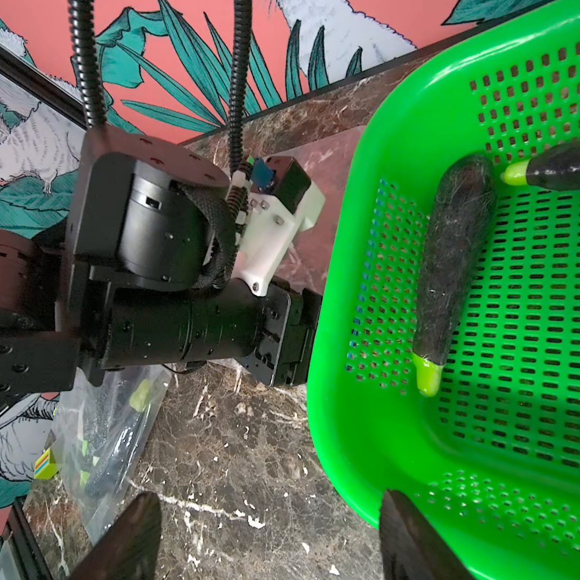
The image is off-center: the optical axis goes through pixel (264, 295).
Using the camera axes x right, y down, z forward, what are the x, y, z coordinates of the eggplant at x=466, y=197 in meters?
(0.140, -0.069, 0.247)
